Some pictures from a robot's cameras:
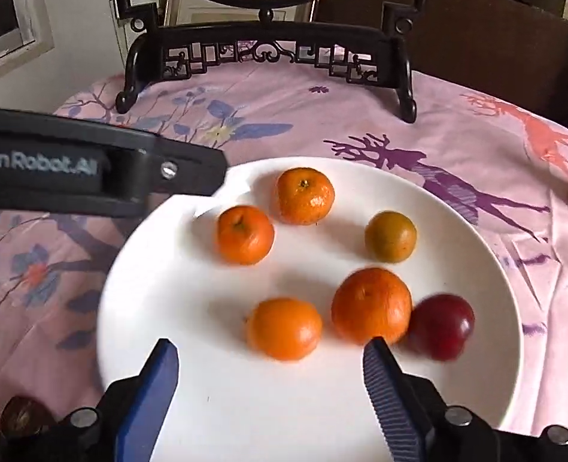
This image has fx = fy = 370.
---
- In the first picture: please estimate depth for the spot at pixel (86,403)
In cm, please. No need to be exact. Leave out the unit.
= 18
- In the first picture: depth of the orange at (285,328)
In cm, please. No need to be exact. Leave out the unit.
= 18
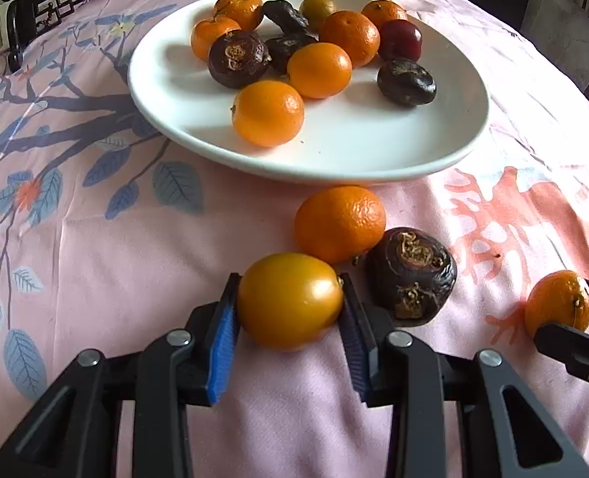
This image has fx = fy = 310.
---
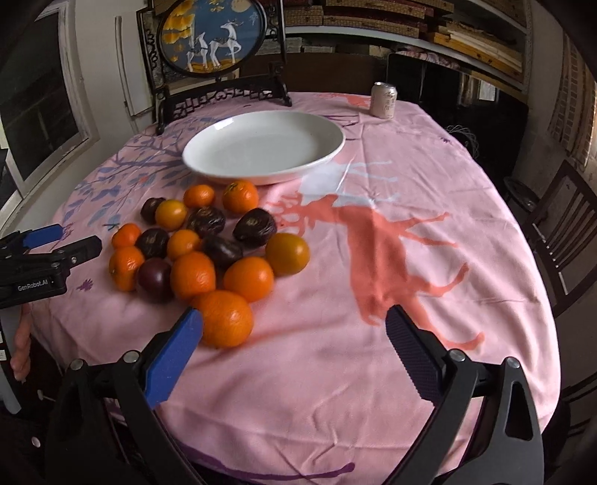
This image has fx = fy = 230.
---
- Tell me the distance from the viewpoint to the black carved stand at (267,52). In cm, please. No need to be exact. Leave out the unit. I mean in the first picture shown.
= 46
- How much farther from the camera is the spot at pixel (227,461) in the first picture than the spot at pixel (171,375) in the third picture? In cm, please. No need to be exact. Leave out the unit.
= 9
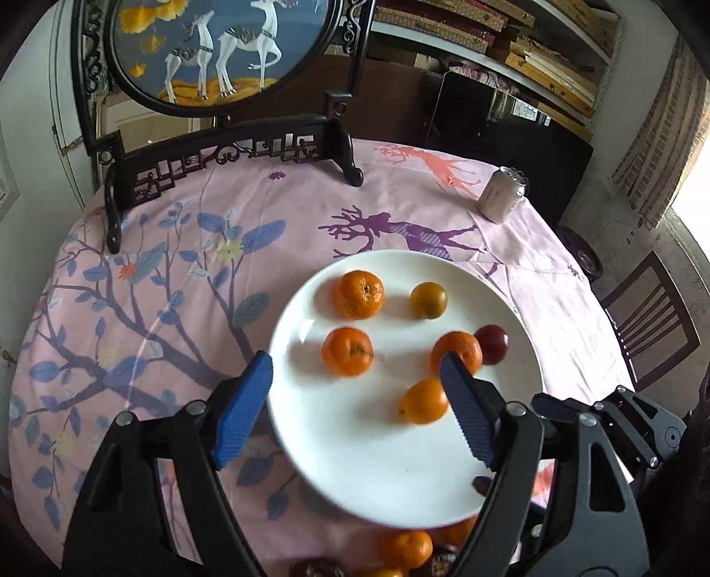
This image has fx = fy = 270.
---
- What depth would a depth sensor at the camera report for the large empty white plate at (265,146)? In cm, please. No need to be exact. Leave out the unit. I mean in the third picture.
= 36
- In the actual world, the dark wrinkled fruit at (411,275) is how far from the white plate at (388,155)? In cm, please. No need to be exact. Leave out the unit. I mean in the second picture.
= 8
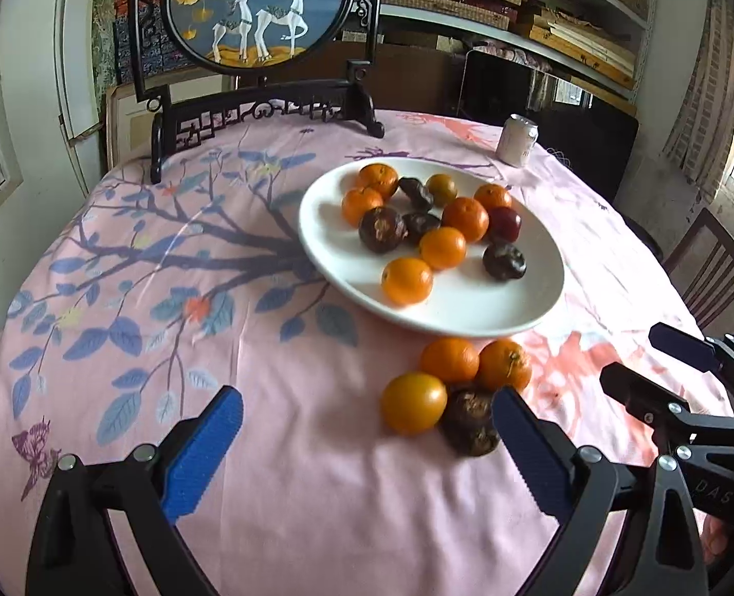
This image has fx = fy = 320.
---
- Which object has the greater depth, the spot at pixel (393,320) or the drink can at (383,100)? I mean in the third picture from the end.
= drink can at (383,100)
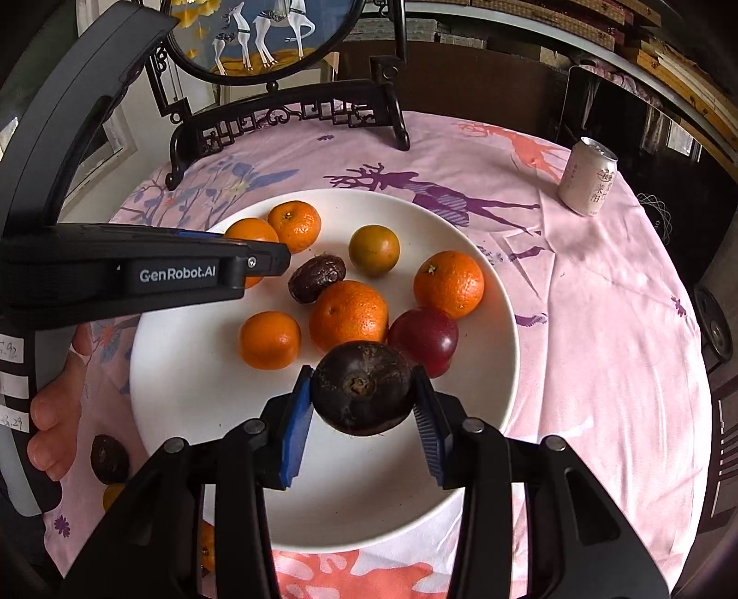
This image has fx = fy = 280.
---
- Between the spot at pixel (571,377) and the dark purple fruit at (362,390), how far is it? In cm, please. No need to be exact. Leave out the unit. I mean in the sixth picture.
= 15
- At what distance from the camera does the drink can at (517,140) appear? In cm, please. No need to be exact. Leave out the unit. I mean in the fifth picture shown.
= 46
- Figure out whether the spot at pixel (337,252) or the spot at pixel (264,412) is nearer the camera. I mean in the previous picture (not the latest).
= spot at pixel (264,412)
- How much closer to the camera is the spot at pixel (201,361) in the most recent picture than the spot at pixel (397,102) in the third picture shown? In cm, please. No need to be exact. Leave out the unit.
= 43
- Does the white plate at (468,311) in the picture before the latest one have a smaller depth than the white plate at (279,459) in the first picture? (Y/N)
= N
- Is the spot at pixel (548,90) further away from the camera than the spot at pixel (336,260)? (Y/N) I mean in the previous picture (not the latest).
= Y
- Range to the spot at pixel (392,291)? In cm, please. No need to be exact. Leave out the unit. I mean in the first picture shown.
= 19
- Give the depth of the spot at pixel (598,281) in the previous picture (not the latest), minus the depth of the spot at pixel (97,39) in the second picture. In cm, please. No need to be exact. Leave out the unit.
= 6
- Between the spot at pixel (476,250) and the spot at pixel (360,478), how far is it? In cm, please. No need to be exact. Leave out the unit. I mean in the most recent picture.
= 16
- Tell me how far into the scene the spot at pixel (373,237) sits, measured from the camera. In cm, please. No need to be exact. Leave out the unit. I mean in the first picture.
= 24
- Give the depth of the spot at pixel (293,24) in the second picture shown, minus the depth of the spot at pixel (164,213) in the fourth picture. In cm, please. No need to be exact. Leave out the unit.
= -10
